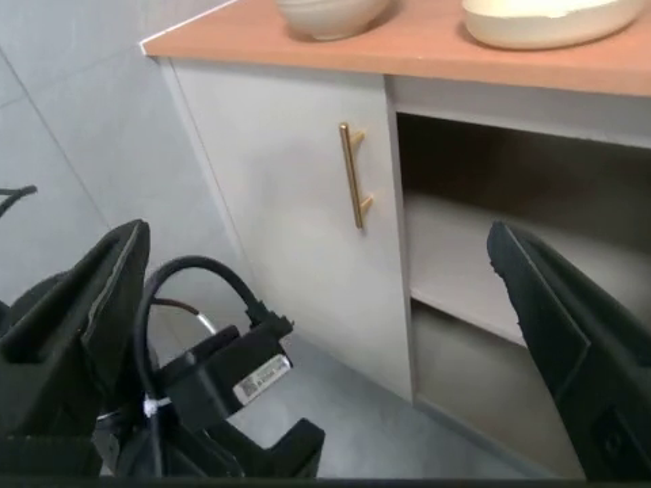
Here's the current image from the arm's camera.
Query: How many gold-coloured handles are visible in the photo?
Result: One gold-coloured handle is visible.
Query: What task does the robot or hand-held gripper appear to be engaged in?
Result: It appears to be approaching a cabinet, possibly to open or close its door.
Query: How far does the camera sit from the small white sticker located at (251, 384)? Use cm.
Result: 17.4 cm
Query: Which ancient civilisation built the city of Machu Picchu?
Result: Machu Picchu was built by the Inca civilisation.
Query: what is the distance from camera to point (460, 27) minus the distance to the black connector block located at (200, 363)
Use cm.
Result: 29.3 cm
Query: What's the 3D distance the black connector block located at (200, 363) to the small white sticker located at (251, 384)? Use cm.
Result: 2.2 cm
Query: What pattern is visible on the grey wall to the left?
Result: The grey wall is marked by thin, straight lines resembling the joints between large tiles.
